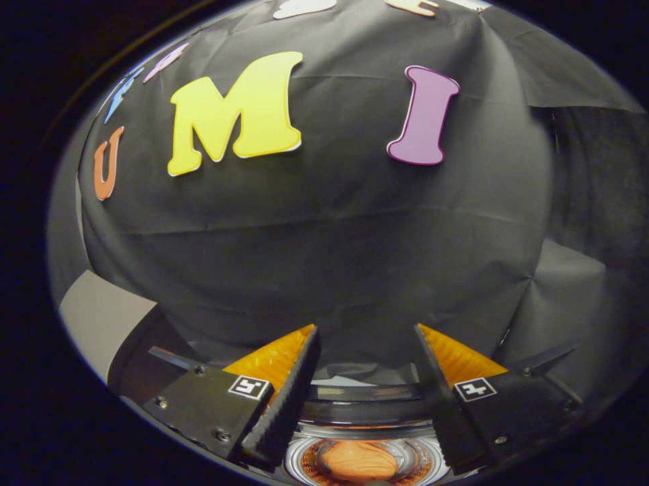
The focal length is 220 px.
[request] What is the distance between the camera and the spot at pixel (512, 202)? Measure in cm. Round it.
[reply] 35 cm
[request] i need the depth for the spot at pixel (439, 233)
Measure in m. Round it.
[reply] 0.44 m
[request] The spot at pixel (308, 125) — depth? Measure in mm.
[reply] 366 mm
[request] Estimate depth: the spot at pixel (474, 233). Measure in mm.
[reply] 412 mm
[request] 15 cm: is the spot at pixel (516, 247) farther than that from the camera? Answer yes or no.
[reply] yes
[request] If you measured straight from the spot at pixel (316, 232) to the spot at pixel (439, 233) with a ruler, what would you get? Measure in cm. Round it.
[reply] 28 cm
